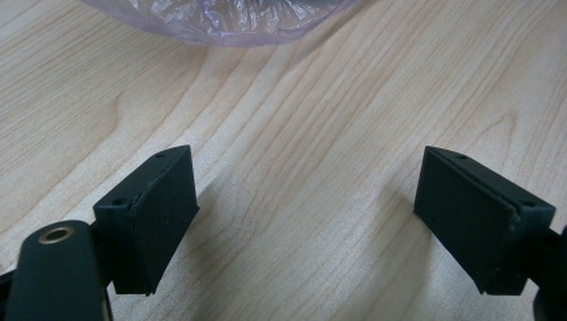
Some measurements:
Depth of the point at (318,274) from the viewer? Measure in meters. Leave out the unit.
0.094
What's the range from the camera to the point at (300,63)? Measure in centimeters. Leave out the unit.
13.3
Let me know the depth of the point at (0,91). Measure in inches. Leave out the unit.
4.9
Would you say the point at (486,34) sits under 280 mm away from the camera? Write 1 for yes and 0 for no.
1
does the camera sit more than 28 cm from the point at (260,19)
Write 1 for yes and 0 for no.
0
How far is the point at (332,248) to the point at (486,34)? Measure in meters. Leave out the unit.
0.132
